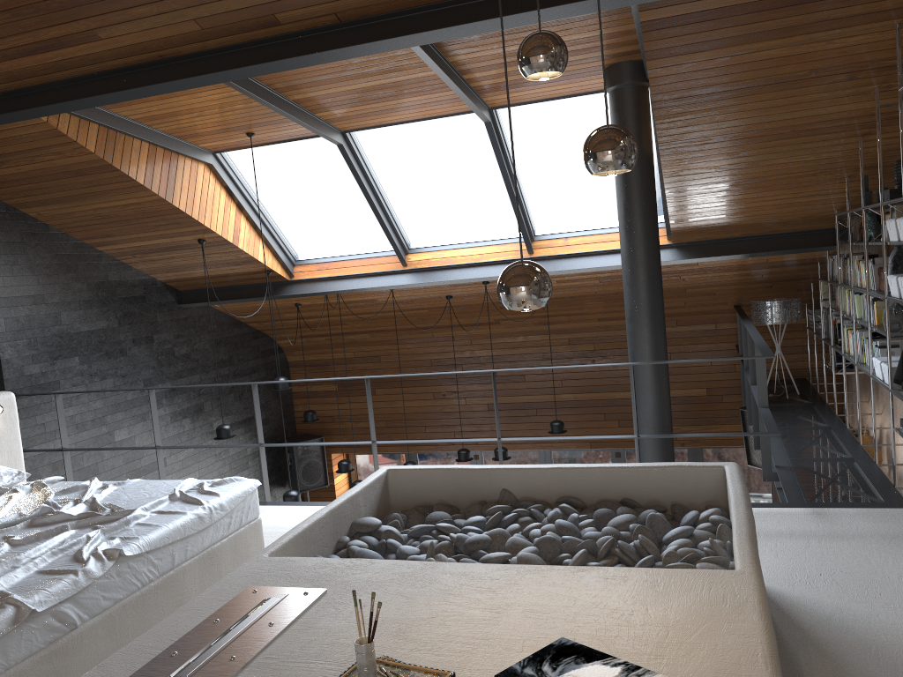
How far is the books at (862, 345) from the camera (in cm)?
592.8
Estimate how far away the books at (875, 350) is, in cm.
574.1
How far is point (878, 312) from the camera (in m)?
5.45
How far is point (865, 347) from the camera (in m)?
5.95
